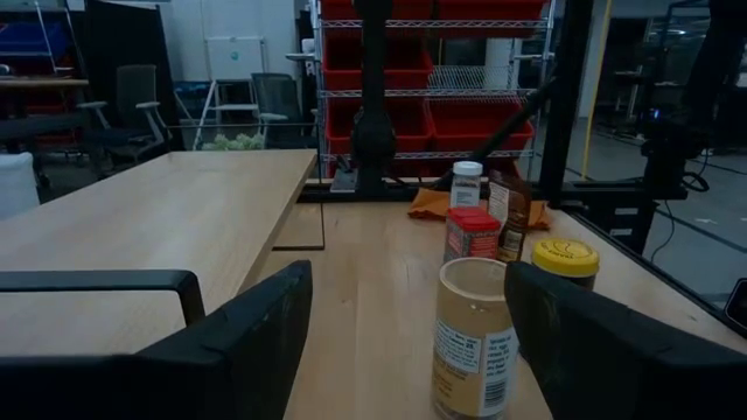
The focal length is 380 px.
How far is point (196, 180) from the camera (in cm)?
36.6
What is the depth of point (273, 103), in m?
3.461
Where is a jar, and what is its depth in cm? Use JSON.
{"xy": [468, 169], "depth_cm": 58.8}
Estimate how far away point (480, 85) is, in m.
2.366
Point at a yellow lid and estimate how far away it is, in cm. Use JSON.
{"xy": [564, 257], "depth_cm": 29.3}
